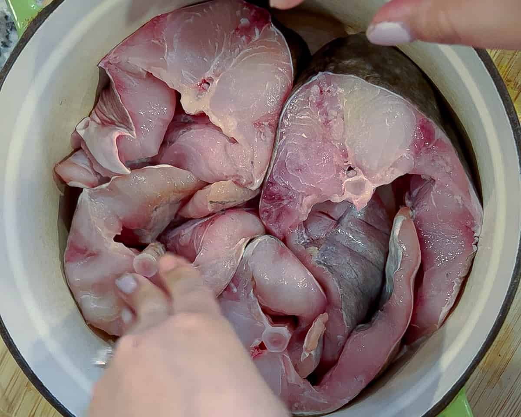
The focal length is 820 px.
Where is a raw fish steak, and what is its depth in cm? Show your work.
Pixel: (370, 151)
Edges: (312, 61), (460, 286)
Size in the image = √((460 − 312)² + (286 − 61)²) = 269 px
True size ≈ 12.5 cm
Depth = focal length × true size / size in the image = 820 × 12.5 / 269 = 38.1 cm
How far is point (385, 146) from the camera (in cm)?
37.2
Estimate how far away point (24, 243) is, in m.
0.37
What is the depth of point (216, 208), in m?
0.39
